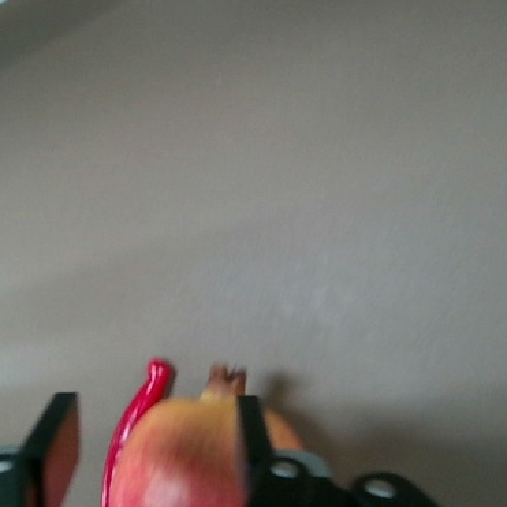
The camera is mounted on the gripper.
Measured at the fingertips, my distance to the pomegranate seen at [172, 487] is 2.7 cm.
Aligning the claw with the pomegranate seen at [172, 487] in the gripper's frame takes 0.4 cm right and 2.6 cm down.
